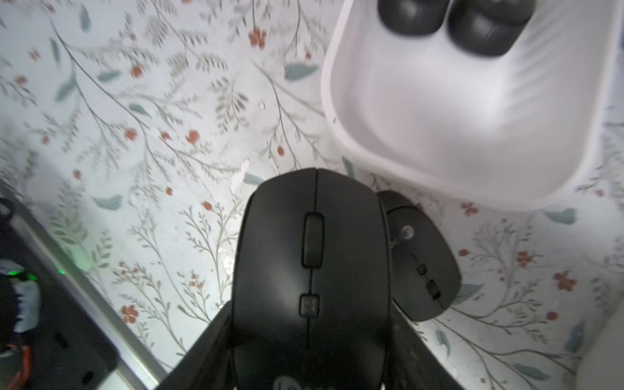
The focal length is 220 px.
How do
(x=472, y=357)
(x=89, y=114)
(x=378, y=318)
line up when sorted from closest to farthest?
1. (x=378, y=318)
2. (x=472, y=357)
3. (x=89, y=114)

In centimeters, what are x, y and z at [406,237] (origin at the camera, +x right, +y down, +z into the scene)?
(7.1, 3.1, 15.8)

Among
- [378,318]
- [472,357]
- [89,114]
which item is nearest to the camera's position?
[378,318]

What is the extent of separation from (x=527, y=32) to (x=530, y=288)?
20.9 cm

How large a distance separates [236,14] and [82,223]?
0.741ft

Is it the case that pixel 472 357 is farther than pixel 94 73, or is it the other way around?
pixel 94 73

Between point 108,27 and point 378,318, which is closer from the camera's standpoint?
point 378,318

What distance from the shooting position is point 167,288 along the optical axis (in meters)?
0.185

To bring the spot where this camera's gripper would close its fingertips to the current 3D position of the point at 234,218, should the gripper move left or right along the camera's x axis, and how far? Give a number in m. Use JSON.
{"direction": "left", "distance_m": 0.066}

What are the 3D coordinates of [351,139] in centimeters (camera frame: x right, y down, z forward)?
(2.5, -2.8, 12.7)

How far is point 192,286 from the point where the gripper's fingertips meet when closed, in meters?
0.137

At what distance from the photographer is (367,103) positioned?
19.9 centimetres

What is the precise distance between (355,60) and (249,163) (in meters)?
0.132

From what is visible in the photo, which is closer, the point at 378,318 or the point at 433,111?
the point at 378,318

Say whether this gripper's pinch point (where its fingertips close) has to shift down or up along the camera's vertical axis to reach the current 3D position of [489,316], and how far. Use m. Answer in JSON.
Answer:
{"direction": "down", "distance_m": 0.046}

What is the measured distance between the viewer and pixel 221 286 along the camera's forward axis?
185 mm

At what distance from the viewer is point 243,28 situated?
0.207 metres

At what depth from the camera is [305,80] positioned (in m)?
0.202

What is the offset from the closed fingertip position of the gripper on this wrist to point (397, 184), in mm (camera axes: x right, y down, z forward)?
(77, -57, 96)

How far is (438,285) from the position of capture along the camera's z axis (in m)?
0.162

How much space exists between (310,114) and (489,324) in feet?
0.734

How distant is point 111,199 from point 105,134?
5.6 cm

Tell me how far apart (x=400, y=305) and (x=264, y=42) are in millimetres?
241

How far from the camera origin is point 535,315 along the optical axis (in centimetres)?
17.9

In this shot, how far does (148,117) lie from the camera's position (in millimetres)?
199

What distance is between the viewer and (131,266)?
0.187 metres

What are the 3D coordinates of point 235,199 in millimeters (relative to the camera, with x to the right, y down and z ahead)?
(-64, 7, 191)
